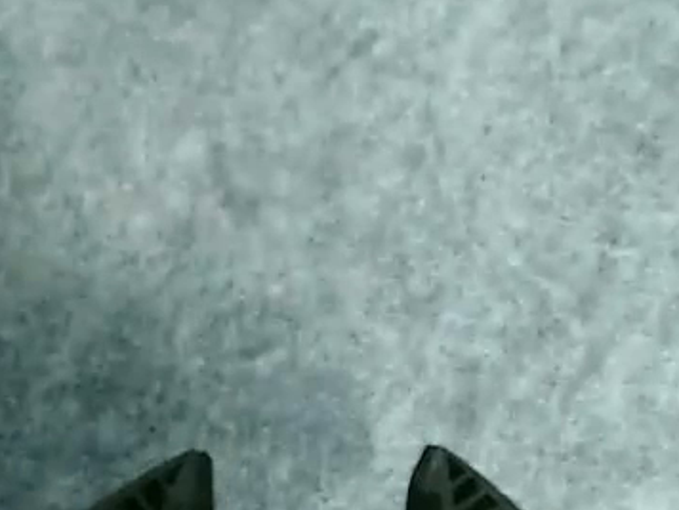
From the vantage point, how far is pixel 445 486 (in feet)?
0.368

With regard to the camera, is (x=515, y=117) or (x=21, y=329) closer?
(x=21, y=329)

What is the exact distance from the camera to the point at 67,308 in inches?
5.19

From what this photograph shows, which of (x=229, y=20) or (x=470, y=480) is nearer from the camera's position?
(x=470, y=480)

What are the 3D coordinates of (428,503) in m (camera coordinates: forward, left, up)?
(0.112, -0.012, -0.032)

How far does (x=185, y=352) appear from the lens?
135mm

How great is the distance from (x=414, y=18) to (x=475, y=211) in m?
0.035

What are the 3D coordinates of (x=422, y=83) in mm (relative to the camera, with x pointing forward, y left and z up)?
(151, -14, 29)

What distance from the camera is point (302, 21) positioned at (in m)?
0.148

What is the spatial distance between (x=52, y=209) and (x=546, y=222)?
3.27 inches

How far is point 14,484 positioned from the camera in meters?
0.126

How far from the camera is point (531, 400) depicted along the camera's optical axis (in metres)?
0.147

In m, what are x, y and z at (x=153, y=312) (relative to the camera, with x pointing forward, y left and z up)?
(0.135, 0.030, -0.009)

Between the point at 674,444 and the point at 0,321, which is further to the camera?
the point at 674,444

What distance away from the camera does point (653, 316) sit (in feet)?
0.506

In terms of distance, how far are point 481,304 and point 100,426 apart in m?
0.066

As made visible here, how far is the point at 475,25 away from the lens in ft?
0.510

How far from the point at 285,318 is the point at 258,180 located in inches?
0.91

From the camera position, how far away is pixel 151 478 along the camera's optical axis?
0.359 ft

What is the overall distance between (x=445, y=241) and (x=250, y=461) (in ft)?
0.162
